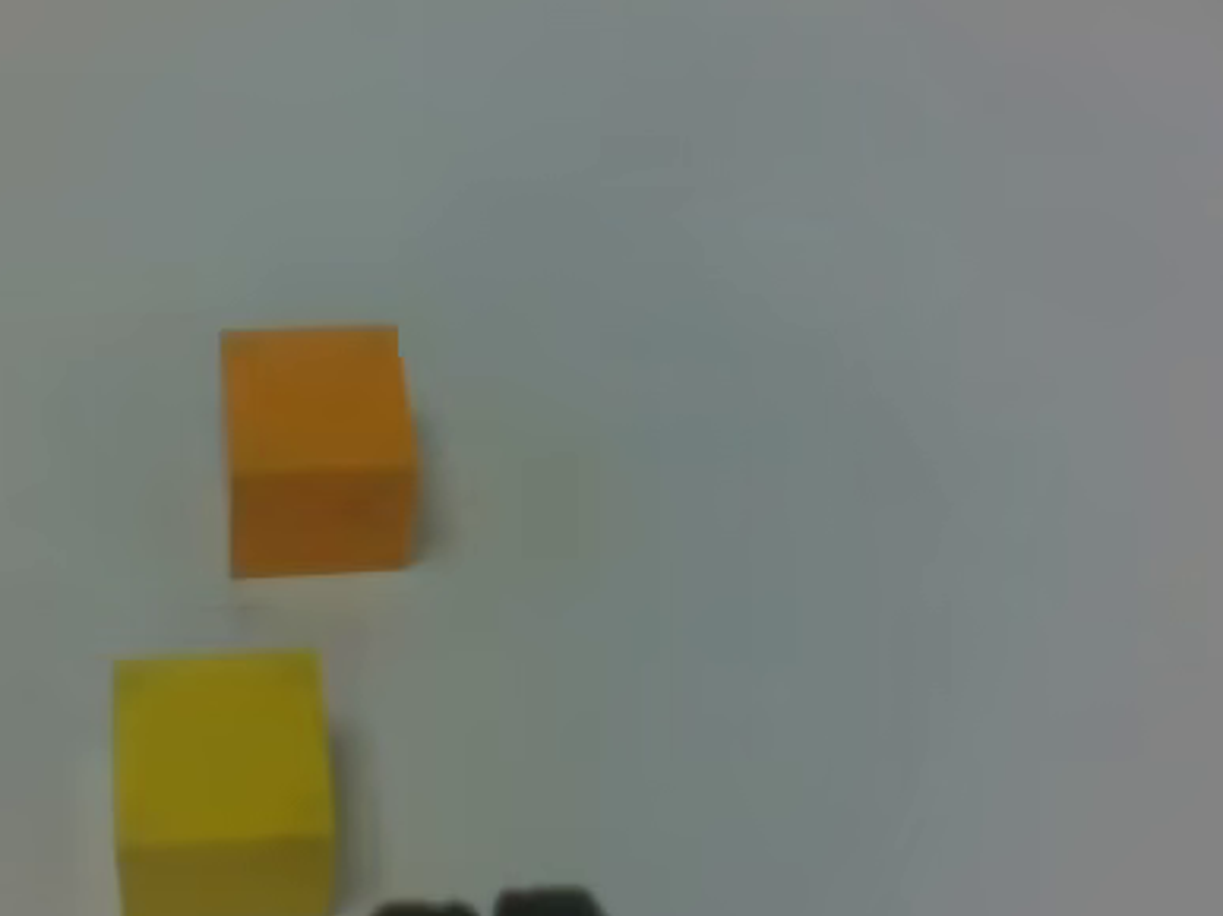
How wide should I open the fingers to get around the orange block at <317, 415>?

0.040 meters

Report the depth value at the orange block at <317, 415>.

0.415 meters

